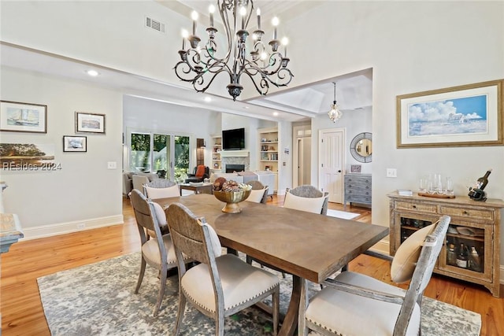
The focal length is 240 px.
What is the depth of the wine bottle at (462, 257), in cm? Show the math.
Edge pixels: (462, 243), (462, 268)
Actual size ≈ 23.9 cm
Size in the image = 268 − 243 = 25 px
Depth = focal length × actual size ÷ size in the image = 240 × 23.9 ÷ 25 = 229.4 cm
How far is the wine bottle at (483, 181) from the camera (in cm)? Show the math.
Edge pixels: (489, 169), (482, 190)
Actual size ≈ 21.0 cm
Size in the image = √((489 − 482)² + (190 − 169)²) = 22 px
Depth = focal length × actual size ÷ size in the image = 240 × 21.0 ÷ 22 = 229.1 cm
